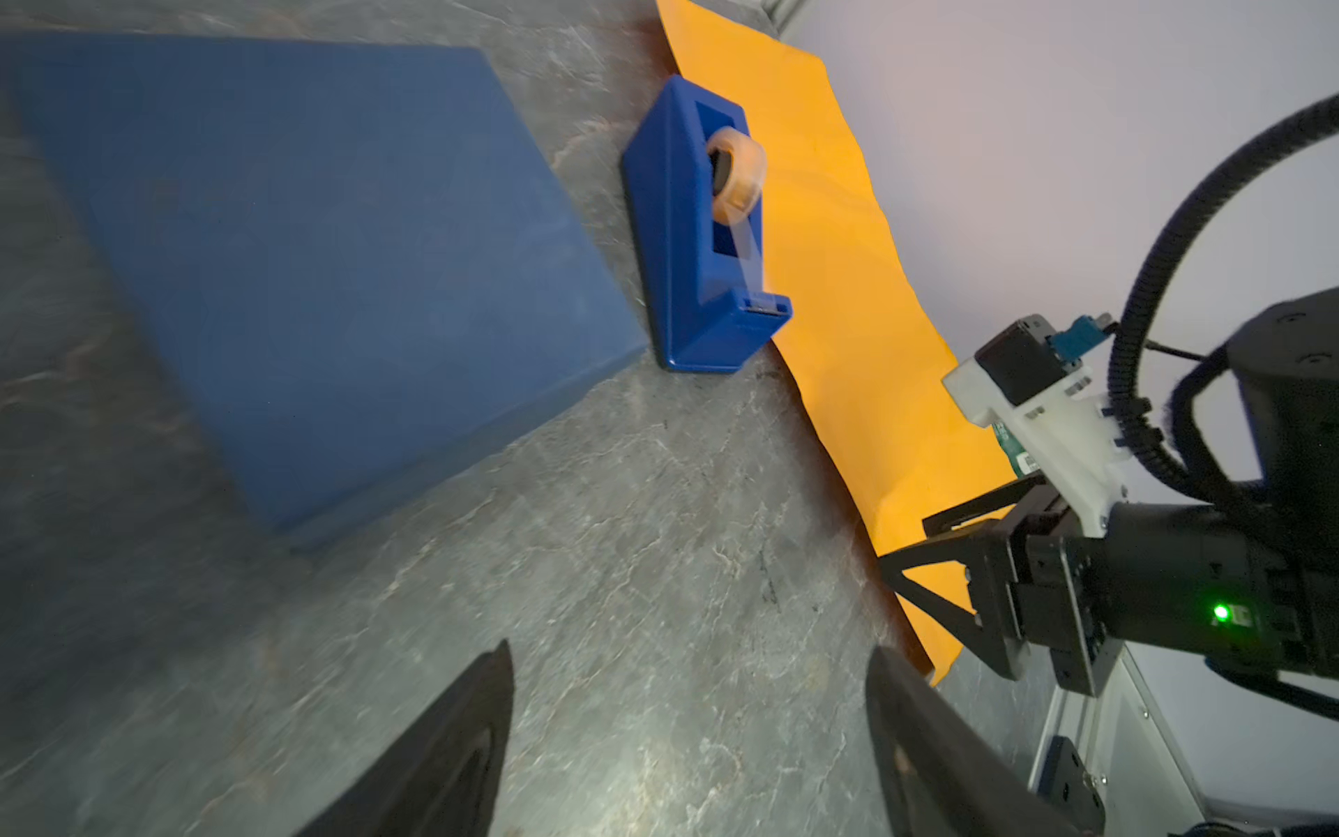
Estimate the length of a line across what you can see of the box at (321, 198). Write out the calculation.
Real size ≈ 13.7 cm
Edge pixels: (135, 310), (502, 90)
Size in pixels = √((502 - 135)² + (310 - 90)²) = 428 px
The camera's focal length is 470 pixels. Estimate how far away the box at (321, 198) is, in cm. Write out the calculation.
Depth = focal length × real size / size in pixels = 470 × 13.7 / 428 = 15.0 cm
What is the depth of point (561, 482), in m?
0.231
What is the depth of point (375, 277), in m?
0.142
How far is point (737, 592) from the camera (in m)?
0.269
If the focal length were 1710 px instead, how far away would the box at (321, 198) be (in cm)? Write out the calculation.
Depth = focal length × real size / size in pixels = 1710 × 13.7 / 428 = 54.7 cm
